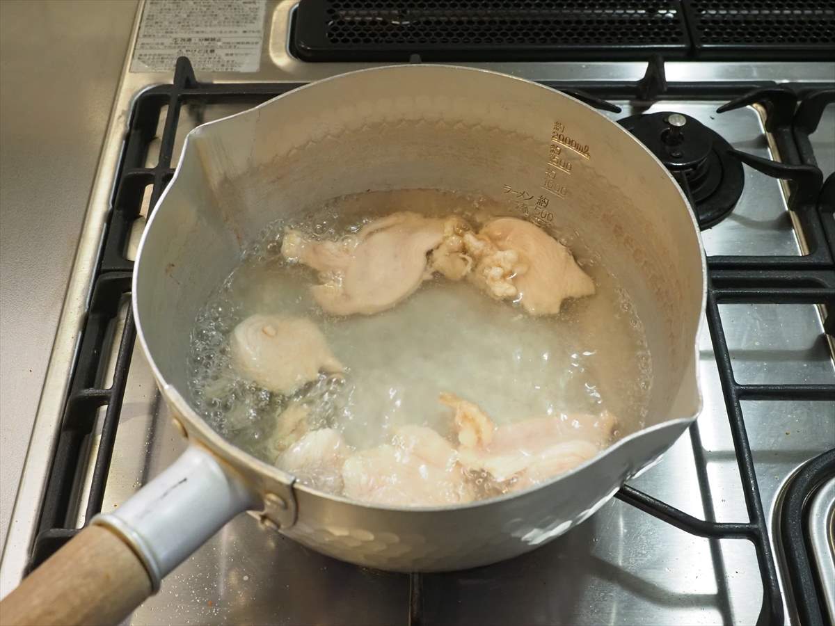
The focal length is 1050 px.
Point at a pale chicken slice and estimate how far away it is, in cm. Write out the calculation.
Location: (526, 444)
Opposite edges: (460, 442), (606, 444)
Apparent size = sqrt((606 - 460)^2 + (444 - 442)^2) = 146 px
Physical size: about 5.0 cm
Depth = focal length * physical size / apparent size = 1050 * 5.0 / 146 = 36.0 cm
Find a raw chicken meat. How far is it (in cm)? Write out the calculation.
Location: (368, 263)
Opposite edges: (288, 259), (442, 241)
Apparent size = sqrt((442 - 288)^2 + (259 - 241)^2) = 155 px
Physical size: about 6.0 cm
Depth = focal length * physical size / apparent size = 1050 * 6.0 / 155 = 40.6 cm
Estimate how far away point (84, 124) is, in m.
0.45
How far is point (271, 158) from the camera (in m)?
0.39
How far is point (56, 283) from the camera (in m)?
0.41
